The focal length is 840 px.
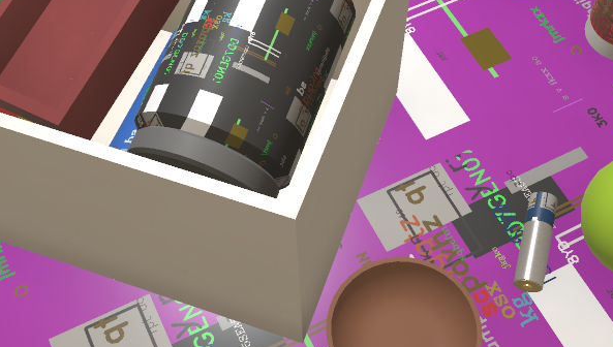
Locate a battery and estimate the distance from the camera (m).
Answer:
[535,242], 0.526 m

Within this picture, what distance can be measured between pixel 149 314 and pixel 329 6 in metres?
0.23

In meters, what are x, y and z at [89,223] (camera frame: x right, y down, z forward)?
(-0.119, 0.028, 0.465)

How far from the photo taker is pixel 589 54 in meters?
0.62

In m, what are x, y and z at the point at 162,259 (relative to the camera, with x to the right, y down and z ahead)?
(-0.080, 0.048, 0.474)

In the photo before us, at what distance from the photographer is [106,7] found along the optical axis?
0.48 m

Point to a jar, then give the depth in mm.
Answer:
(247, 67), 410 mm

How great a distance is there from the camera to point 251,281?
0.45m

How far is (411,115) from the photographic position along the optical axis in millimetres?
598

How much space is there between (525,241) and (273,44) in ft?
0.73

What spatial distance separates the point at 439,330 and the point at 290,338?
9.2cm

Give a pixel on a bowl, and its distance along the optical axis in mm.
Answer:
(403, 332), 514 mm

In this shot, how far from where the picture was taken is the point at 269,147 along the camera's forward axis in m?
0.41

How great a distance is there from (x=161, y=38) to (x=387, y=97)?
18.4cm

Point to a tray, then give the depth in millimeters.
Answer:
(66, 35), 480 millimeters

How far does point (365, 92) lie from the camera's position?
0.46 m

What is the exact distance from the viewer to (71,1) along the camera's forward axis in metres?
0.49

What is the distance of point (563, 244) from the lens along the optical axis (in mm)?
545
